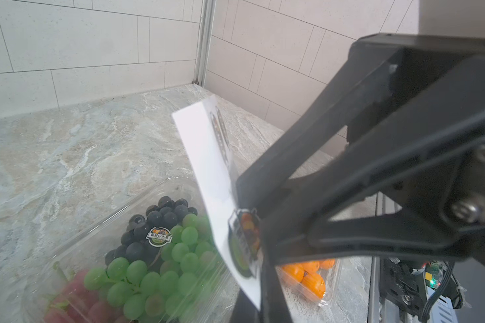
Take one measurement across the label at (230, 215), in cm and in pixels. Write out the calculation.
True span ~ 6.2 cm
Endpoints: (193, 104), (260, 304)
Span in the image = sqrt((260 - 193)**2 + (304 - 104)**2) = 211 px
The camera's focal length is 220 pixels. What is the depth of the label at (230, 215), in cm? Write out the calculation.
Distance from the camera = focal length * true span / span in the image = 220 * 6.2 / 211 = 6.5 cm
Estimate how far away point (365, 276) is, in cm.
35.8
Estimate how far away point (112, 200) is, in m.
0.34
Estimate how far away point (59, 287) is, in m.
0.24
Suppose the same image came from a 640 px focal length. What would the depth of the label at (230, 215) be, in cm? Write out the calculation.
Distance from the camera = focal length * true span / span in the image = 640 * 6.2 / 211 = 18.8 cm
